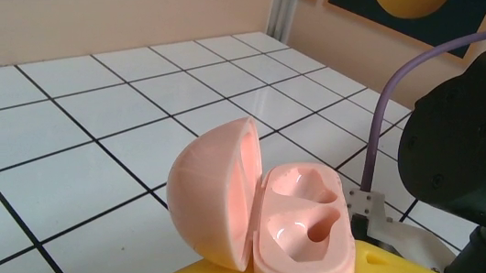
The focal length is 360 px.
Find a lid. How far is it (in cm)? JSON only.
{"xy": [215, 177], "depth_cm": 6.6}
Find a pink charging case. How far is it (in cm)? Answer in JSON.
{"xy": [288, 218], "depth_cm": 7.9}
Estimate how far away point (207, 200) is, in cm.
6.4
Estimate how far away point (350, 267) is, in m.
0.067
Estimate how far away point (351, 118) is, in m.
0.593
